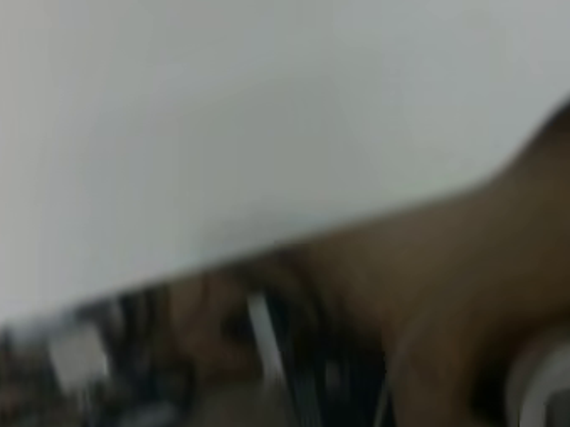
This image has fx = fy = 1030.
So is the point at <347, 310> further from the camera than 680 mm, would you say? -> yes
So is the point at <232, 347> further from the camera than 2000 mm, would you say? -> no
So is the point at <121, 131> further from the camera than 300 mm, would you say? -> yes
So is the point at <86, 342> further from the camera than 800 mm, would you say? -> yes
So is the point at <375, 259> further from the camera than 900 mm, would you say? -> yes
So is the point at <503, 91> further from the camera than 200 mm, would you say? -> yes
